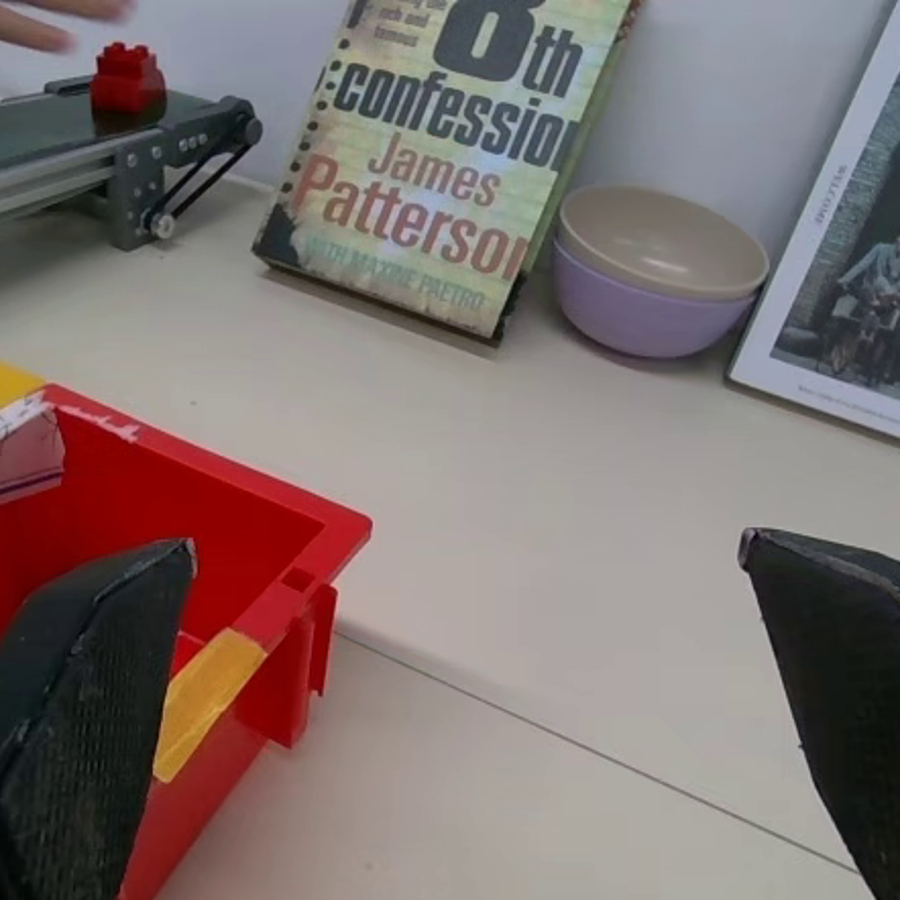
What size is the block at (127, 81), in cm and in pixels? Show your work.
Physical size ≈ 4.4 cm
Edges: (126, 114), (130, 47)
Size in the image = √((130 - 126)² + (114 - 47)²) = 67 px
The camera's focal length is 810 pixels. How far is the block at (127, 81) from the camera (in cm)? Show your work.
Distance from the camera = focal length · physical size / size in the image = 810 · 4.4 / 67 = 53.2 cm
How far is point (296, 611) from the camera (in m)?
0.203
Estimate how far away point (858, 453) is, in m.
0.484
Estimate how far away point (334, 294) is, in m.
0.532
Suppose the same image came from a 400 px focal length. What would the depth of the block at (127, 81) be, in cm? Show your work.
Distance from the camera = focal length · physical size / size in the image = 400 · 4.4 / 67 = 26.3 cm
